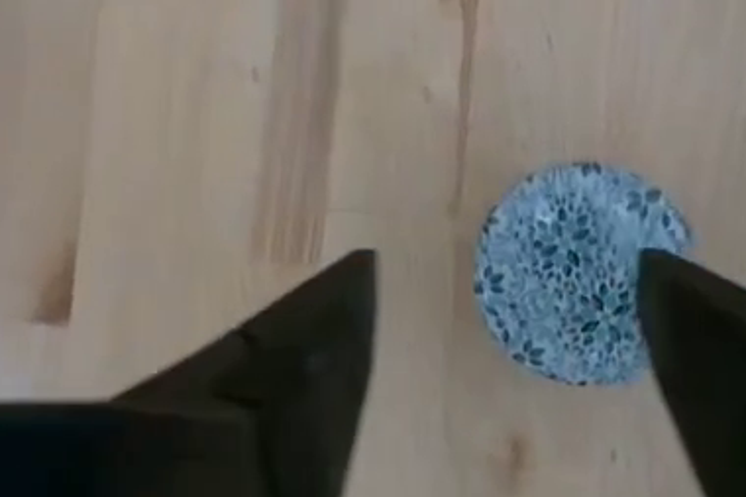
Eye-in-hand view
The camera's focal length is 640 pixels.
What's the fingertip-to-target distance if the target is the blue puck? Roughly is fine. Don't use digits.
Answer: Seven centimetres.
